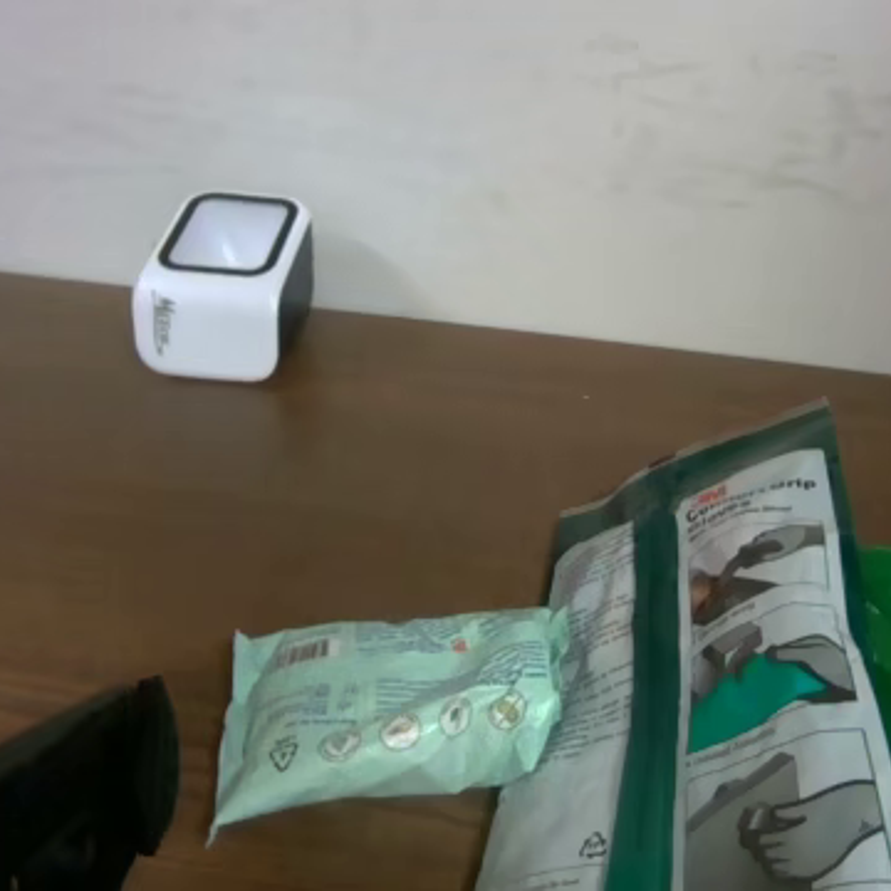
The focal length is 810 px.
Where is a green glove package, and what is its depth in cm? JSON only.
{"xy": [379, 709], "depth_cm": 26.5}
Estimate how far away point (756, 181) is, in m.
0.556
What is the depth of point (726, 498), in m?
0.310
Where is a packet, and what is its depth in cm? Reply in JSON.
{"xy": [721, 780], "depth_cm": 20.8}
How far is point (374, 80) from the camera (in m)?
0.546
